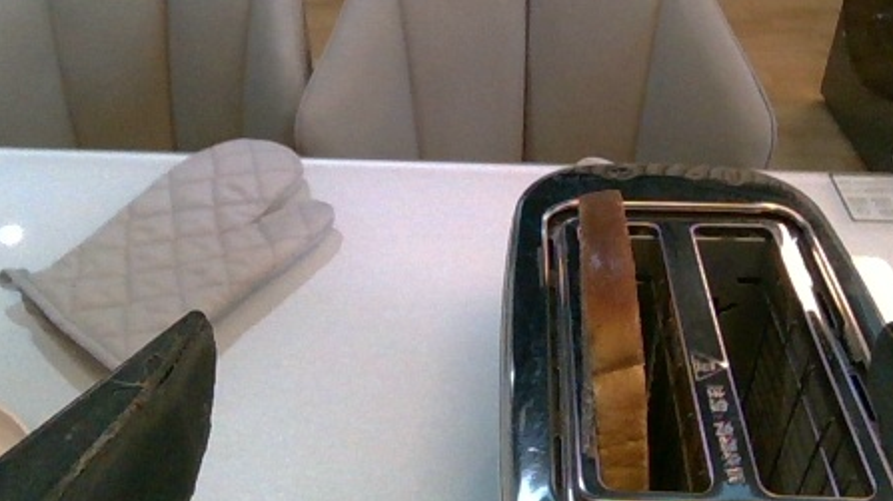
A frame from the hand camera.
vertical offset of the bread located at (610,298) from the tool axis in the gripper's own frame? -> In the gripper's own frame, the vertical correction needed to align with the bread located at (610,298) is 0.115 meters down.
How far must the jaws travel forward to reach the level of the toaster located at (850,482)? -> 0.113 meters ahead.
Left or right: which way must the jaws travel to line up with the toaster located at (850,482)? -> That's right.
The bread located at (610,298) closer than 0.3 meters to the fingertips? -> yes
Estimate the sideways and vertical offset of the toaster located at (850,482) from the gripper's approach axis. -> You'd move 0.126 meters to the right and 0.170 meters down.
